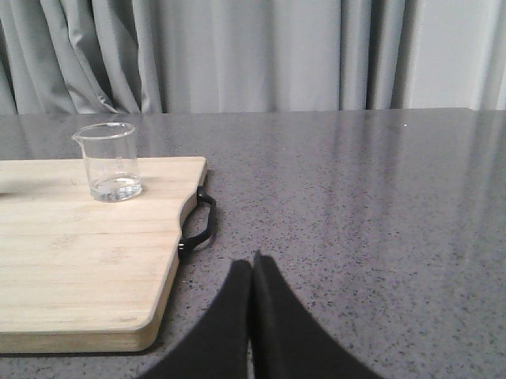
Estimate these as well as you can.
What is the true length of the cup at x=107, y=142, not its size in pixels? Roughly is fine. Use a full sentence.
A ruler laid along the cup at x=107, y=142 would read about 7 centimeters.
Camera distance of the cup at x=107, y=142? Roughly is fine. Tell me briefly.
The cup at x=107, y=142 is at a depth of 33 centimeters.
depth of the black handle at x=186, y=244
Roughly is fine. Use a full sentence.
The distance between the lens and the black handle at x=186, y=244 is 29 centimeters.
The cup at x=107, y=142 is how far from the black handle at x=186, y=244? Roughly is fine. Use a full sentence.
The actual distance between the black handle at x=186, y=244 and the cup at x=107, y=142 is close to 12 centimeters.
